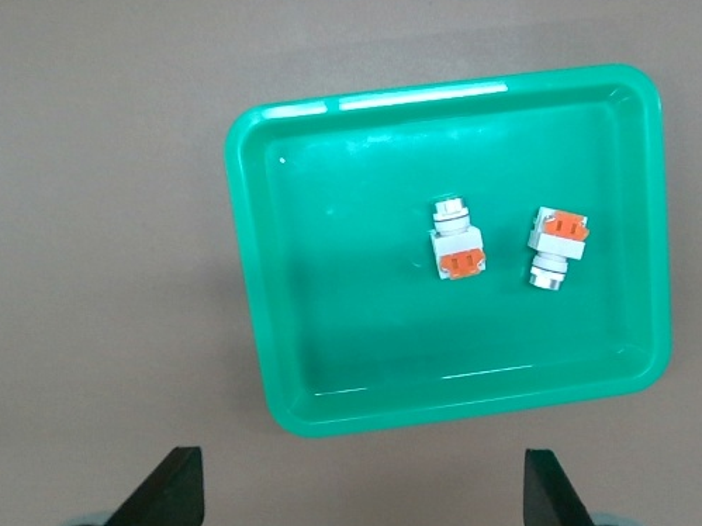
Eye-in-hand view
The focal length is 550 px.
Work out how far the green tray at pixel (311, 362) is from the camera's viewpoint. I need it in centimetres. 45.6 cm.
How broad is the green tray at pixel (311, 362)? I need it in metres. 0.329 m.
